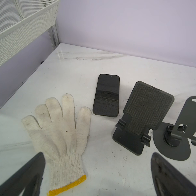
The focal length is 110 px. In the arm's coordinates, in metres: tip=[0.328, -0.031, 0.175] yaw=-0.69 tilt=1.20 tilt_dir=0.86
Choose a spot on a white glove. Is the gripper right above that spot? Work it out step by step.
White glove: pixel (60, 135)
Where the gripper would land: (96, 182)
Gap right in the picture ≈ -0.086 m
Gap up in the picture ≈ 0.082 m
Picture right, in the arm's axes = (cos(yaw), sin(yaw)) = (cos(-0.69), sin(-0.69)) = (0.771, -0.637)
Picture up, in the arm's axes = (-sin(yaw), cos(yaw)) = (0.637, 0.771)
Move = gap right * picture right + gap up * picture up = -0.086 * (0.771, -0.637) + 0.082 * (0.637, 0.771) = (-0.014, 0.118) m
New position = tip + move = (0.328, -0.031) + (-0.014, 0.118) = (0.314, 0.087) m
Distance to move = sqrt((-0.014)^2 + 0.118^2) = 0.119 m
Lined up (within 0.02 m)? 0.119 >= 0.02, so no
